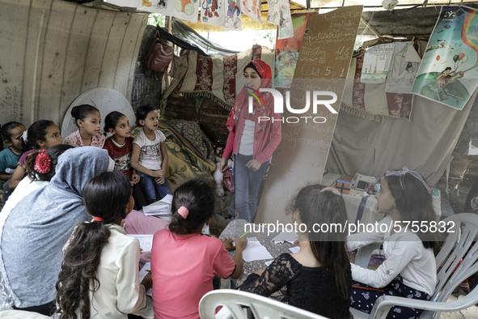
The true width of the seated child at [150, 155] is 0.3 m.
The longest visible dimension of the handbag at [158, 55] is 0.4 m.
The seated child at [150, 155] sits 3.2 m from the camera.
